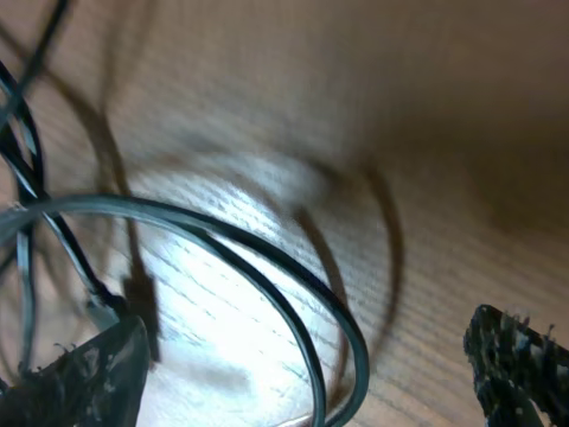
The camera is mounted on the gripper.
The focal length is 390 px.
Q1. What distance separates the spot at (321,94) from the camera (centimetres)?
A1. around 12.3 cm

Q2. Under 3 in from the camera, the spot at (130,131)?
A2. no

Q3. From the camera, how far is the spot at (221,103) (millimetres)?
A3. around 132 mm

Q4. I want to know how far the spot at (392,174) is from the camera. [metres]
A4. around 0.123 m

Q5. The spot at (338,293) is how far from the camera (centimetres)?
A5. around 13.7 cm

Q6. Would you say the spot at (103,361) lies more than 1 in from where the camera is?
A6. yes

